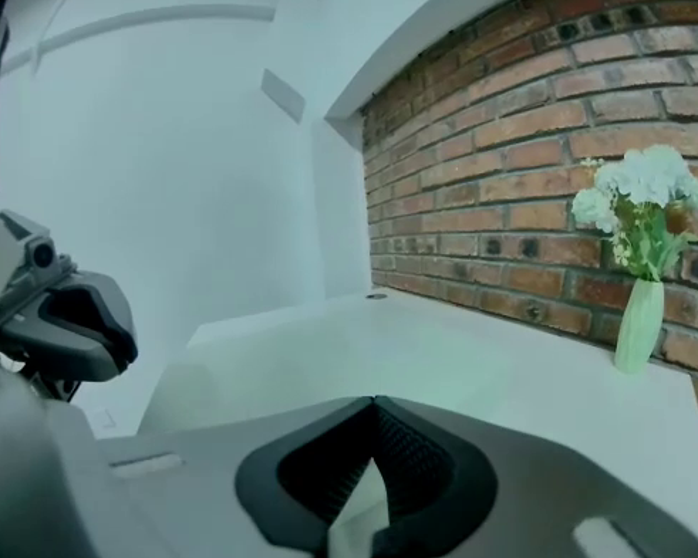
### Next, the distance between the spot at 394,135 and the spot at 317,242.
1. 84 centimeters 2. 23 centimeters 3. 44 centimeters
3

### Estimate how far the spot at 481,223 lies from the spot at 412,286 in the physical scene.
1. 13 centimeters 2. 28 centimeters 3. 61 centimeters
2

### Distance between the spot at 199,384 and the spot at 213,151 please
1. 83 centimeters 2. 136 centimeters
1

